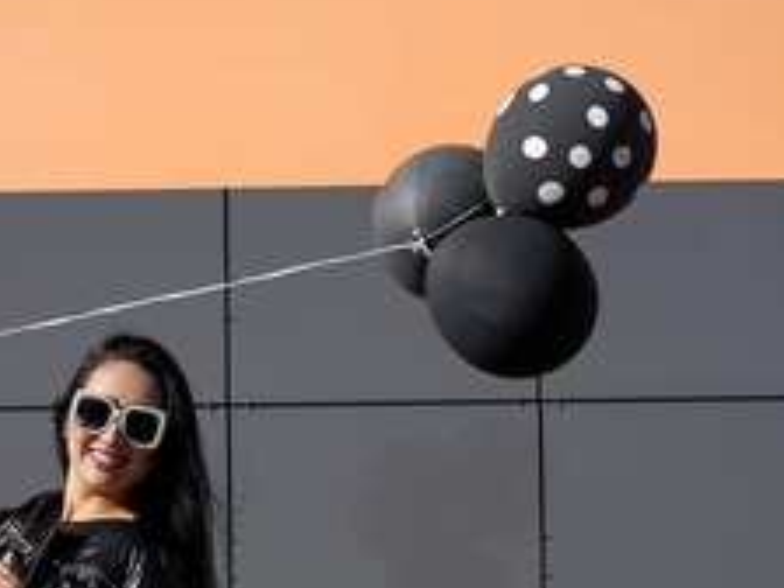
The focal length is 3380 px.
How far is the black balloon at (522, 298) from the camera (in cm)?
572.7
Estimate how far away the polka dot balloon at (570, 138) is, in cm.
581.2
